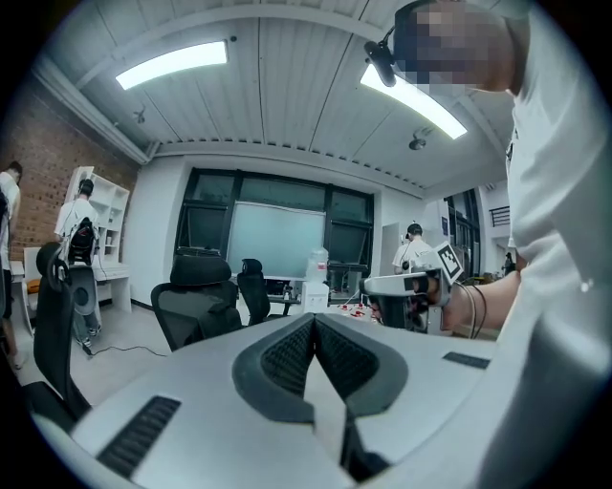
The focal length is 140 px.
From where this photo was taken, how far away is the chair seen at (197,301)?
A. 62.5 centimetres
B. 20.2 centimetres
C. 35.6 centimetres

A

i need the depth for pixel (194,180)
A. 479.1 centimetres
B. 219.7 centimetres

B

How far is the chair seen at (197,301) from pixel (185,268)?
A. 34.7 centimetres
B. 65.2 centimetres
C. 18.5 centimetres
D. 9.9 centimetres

C

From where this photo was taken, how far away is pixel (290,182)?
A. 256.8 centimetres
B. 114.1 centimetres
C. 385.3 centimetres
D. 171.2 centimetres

A

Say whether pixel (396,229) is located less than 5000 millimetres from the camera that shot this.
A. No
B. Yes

B

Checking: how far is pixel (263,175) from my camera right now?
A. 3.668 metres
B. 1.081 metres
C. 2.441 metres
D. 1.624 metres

C

